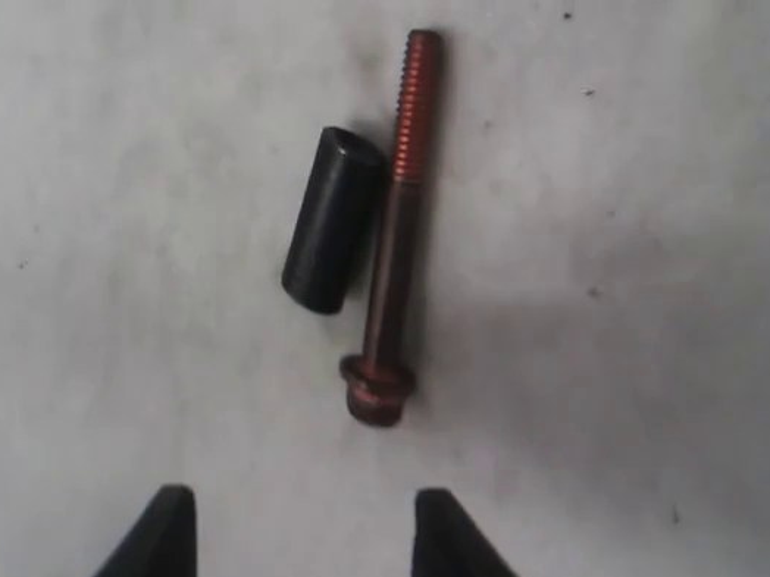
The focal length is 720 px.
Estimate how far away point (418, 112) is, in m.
0.170
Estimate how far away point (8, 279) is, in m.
0.246
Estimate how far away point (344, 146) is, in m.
0.174
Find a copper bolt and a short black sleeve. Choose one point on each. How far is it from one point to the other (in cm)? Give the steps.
Copper bolt: pixel (394, 219), depth ≈ 17.8 cm
Short black sleeve: pixel (331, 219), depth ≈ 17.9 cm
Difference in the image plane ≈ 1.6 cm
Depth difference = 17.9 − 17.8 = 0.1 cm
Distance = √(difference in the image plane² + depth difference²) = √(1.6² + 0.1²) = 1.6 cm
